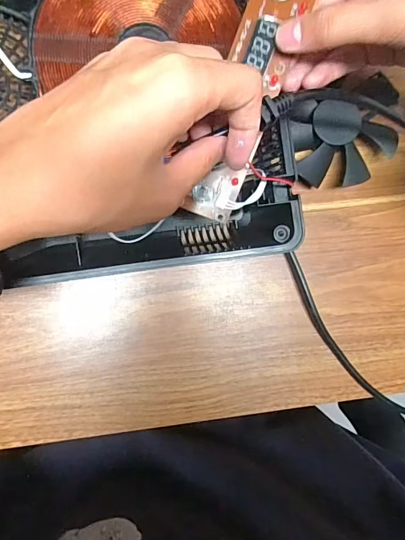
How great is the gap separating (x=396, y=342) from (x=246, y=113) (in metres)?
0.264

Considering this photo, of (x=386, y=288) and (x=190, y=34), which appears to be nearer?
(x=190, y=34)

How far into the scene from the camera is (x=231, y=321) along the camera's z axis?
1.114 feet

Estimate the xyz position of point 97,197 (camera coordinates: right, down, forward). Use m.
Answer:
(-0.045, -0.031, 0.163)

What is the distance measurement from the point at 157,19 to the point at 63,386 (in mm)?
293

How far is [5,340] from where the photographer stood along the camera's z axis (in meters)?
0.313

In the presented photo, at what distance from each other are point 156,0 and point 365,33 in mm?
147

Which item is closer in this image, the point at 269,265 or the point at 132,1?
the point at 132,1

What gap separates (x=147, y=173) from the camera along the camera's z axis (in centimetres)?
17.4

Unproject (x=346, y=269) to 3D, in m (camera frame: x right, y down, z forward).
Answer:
(0.125, 0.000, 0.353)

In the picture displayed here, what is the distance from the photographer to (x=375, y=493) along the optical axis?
253 mm

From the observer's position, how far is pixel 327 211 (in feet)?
1.149

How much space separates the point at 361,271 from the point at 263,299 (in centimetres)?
9.2

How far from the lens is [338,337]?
35.2 centimetres

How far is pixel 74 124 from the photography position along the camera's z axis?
0.154 meters

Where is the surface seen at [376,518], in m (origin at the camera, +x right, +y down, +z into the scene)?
(0.102, 0.148, 0.238)

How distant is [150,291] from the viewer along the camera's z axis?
330 mm

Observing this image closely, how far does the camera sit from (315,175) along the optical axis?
334 mm

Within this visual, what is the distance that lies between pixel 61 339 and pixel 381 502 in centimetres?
25.5

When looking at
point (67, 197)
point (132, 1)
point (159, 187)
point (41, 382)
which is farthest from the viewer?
point (41, 382)

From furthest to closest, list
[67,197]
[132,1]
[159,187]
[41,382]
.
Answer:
[41,382] → [132,1] → [159,187] → [67,197]

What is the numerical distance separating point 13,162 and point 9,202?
1.6 cm

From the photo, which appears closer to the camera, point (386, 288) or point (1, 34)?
point (1, 34)
